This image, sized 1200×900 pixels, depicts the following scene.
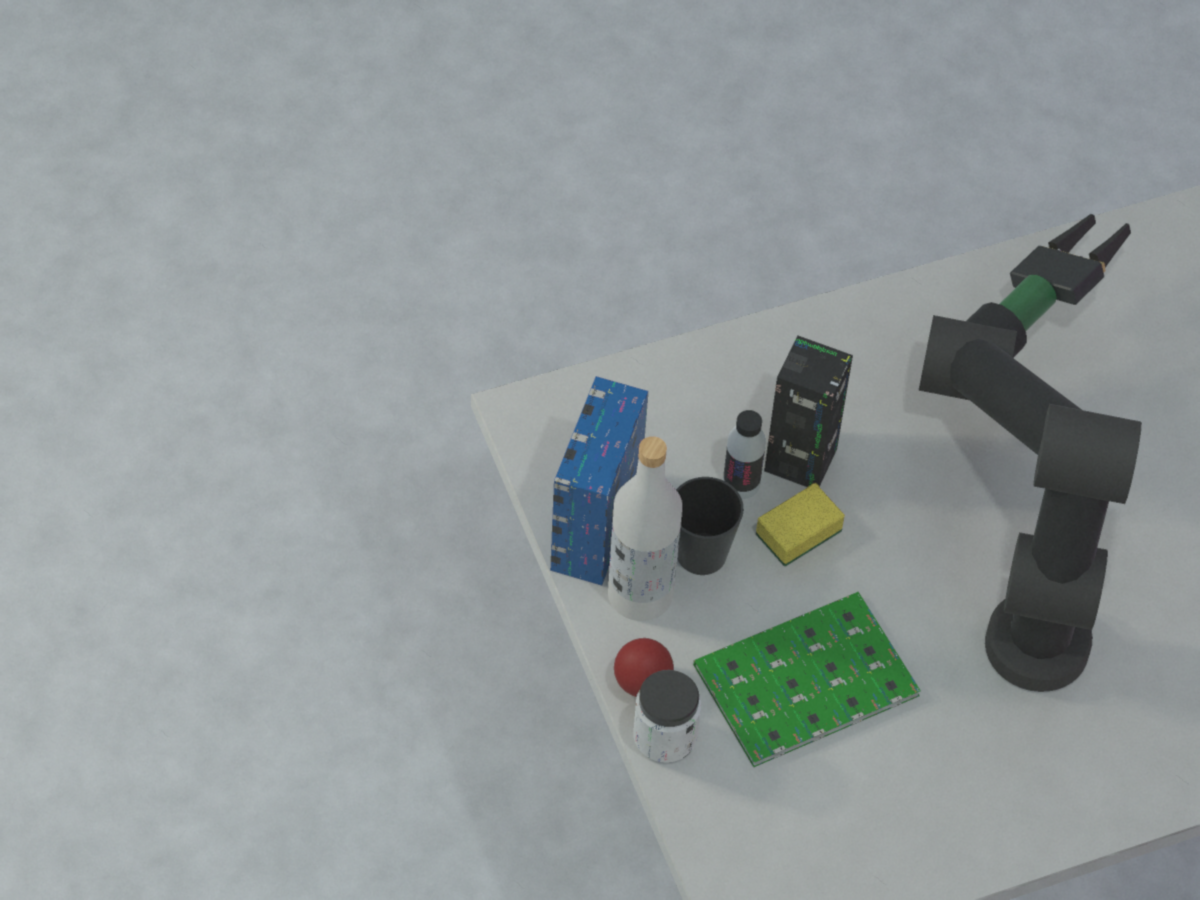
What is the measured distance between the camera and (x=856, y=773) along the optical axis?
11.952ft

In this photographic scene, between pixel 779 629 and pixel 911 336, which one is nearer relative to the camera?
pixel 779 629

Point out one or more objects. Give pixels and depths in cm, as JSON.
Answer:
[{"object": "book", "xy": [806, 678], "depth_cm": 369.5}, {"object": "sponge", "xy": [800, 524], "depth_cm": 378.4}]

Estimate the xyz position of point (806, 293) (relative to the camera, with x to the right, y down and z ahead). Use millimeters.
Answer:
(304, -230, 4776)

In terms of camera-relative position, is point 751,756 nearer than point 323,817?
Yes

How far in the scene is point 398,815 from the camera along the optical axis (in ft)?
14.01

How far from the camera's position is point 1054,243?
392.1cm

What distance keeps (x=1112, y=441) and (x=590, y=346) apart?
4.536ft

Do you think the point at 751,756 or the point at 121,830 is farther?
the point at 121,830

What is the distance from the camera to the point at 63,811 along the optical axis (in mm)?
4258

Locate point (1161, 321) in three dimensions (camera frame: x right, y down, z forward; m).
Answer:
(0.695, -0.159, 4.013)

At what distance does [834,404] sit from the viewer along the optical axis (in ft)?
12.22

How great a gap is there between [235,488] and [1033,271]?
4.111 feet

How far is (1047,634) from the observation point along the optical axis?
11.975ft

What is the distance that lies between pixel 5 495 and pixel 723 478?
3.917 feet

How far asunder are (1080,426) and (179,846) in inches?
55.96

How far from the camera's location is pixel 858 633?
12.242ft

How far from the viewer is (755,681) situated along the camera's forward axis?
12.109ft
